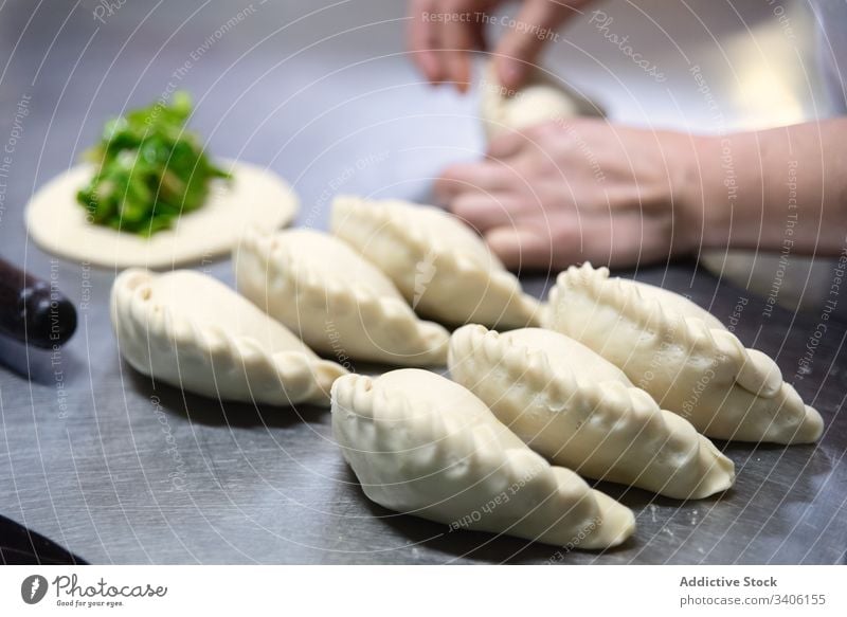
please estimate depth for the uncooked dumpling at (462, 464) Answer: Close to 47.3 centimetres.
Roughly how far is the uncooked dumpling at (462, 464) from point (446, 422) in the actual scene? Answer: About 1.5 centimetres apart.
Depth-wise, which is further back, point (602, 153) or point (446, 422)? Answer: The farther one is point (602, 153).
How far back from the lens is the flat dough circle at (164, 246)? Answer: It's roughly 65.3 centimetres from the lens.
